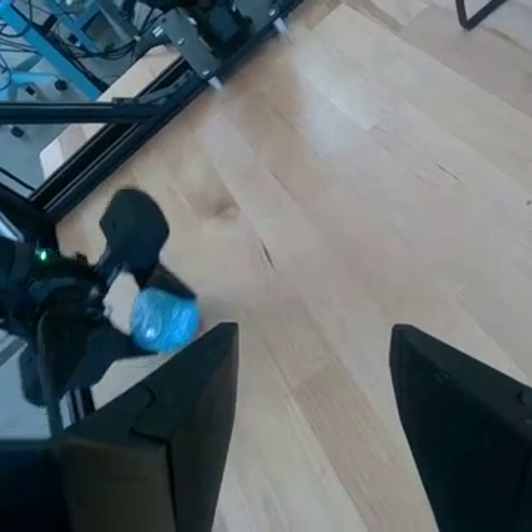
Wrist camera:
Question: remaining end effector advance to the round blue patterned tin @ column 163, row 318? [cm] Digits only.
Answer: 25.6

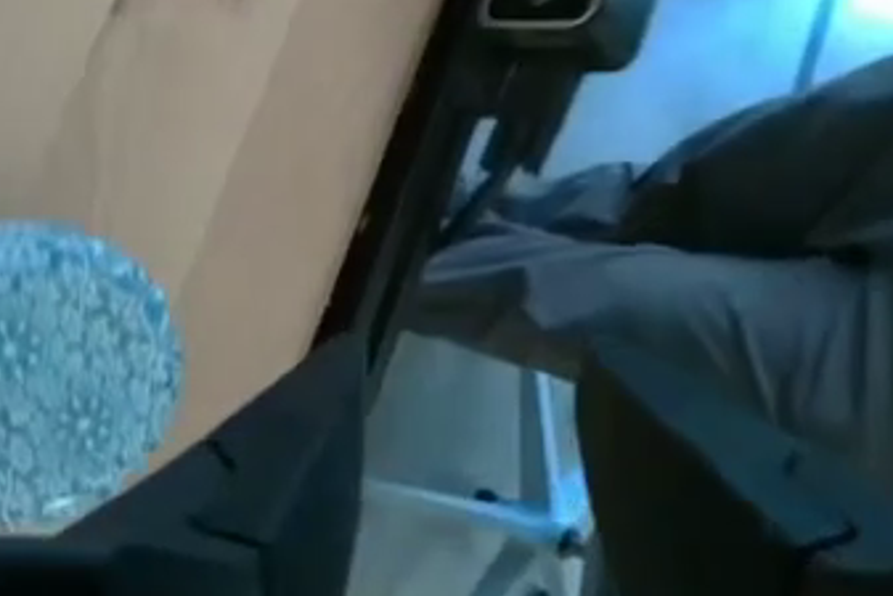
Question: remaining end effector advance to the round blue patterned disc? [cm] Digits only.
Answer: 5.1

